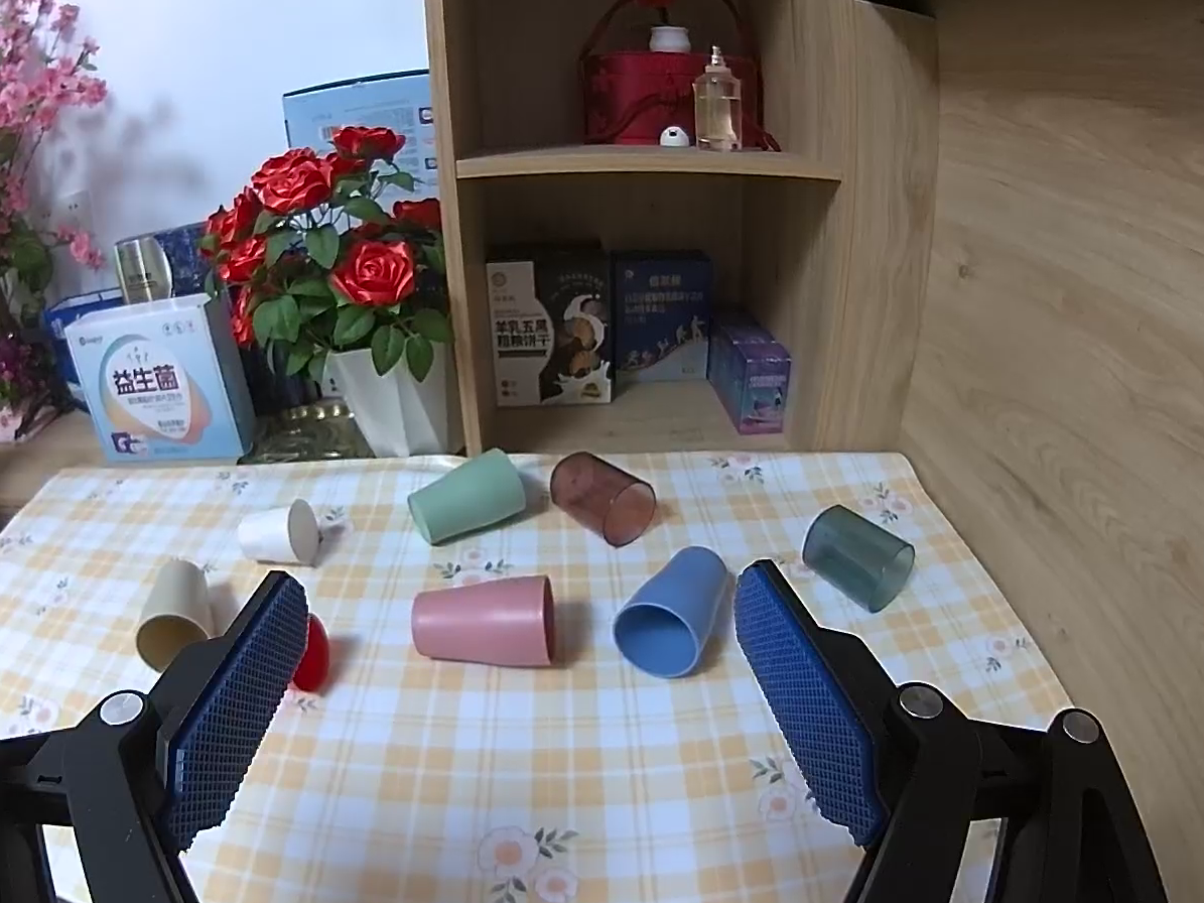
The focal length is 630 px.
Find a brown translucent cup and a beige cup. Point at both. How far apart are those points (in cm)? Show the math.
Brown translucent cup: at (613, 502), depth ~ 58.3 cm
Beige cup: at (175, 615), depth ~ 43.5 cm
Offset across the image ~ 37.7 cm
Depth offset = 58.3 - 43.5 = 14.8 cm
Distance = sqrt(offset across the image**2 + depth offset**2) = sqrt(37.7**2 + 14.8**2) = 40.5 cm
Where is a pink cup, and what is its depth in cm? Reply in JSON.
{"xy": [501, 624], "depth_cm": 44.4}
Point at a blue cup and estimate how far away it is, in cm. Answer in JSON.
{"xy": [657, 647], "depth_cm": 46.9}
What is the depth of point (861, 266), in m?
0.61
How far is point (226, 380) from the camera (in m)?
0.81
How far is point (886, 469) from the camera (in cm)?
66.8
